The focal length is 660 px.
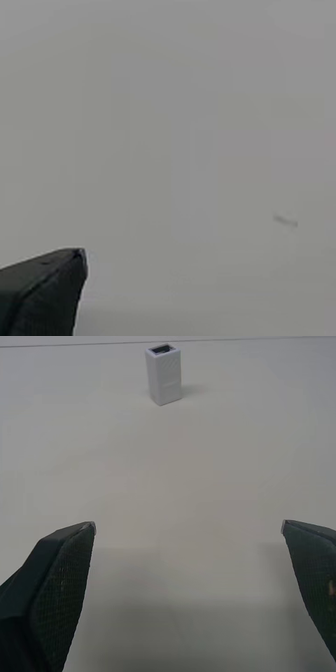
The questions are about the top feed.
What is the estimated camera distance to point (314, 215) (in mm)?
150

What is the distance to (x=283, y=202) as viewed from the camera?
0.496 ft

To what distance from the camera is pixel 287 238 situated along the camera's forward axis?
0.14m

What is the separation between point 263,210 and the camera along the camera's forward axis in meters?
0.15
